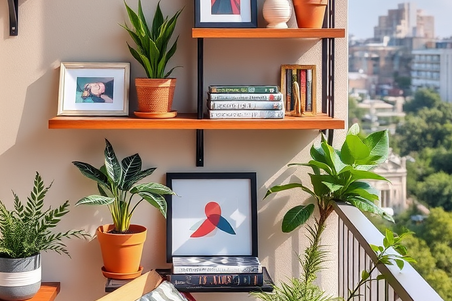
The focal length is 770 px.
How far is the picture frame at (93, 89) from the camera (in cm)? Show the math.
Edge pixels: (58, 89), (129, 89)
Actual span ~ 23.4 cm
Apparent span = 129 - 58 = 71 px
Depth = focal length * actual span / apparent span = 770 * 23.4 / 71 = 253.8 cm
